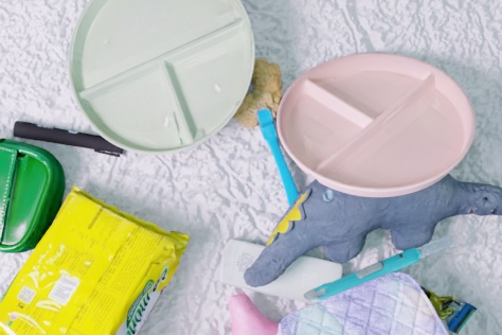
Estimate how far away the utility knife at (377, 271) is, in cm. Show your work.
Opposite edges: (305, 299), (451, 240)
Actual size parallel to the image plane ~ 18.8 cm
Apparent size = sqrt((451 - 305)**2 + (299 - 240)**2) = 157 px
Focal length ~ 970 px
Depth = focal length * actual size / apparent size = 970 * 18.8 / 157 = 116.2 cm
